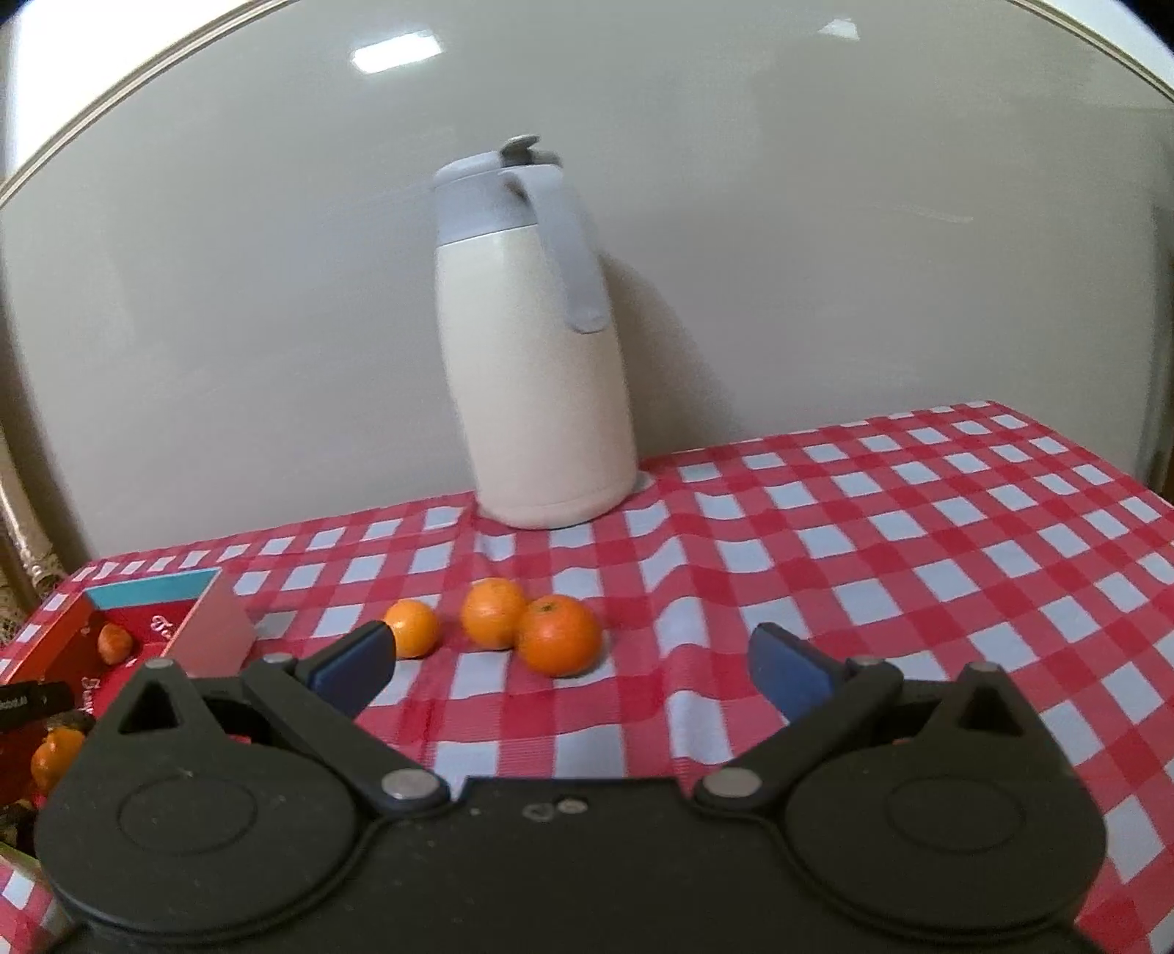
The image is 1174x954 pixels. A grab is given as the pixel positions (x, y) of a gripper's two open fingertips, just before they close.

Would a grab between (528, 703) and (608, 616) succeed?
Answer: Yes

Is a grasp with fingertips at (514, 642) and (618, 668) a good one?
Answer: No

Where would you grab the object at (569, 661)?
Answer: [[506, 669], [621, 639]]

